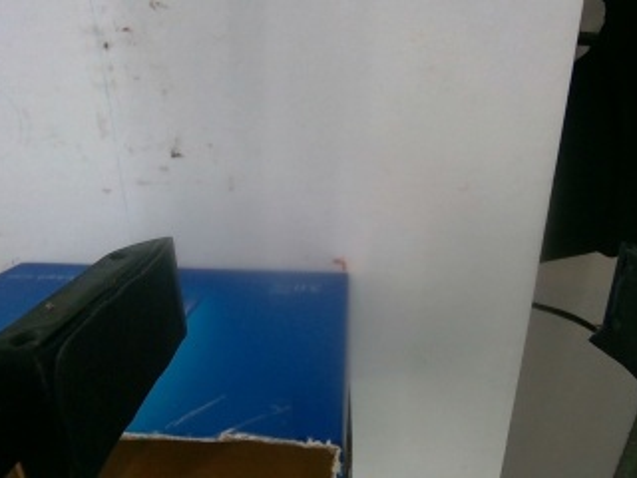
nearer of the spot at pixel (381, 196) and the box seen at (259, 345): The box seen at (259, 345).
nearer of the spot at pixel (434, 158) and the spot at pixel (578, 249): The spot at pixel (434, 158).
nearer of the spot at pixel (516, 425) and the spot at pixel (54, 80): The spot at pixel (54, 80).
the box seen at (259, 345) / the spot at pixel (434, 158) distance: 16.5 cm.
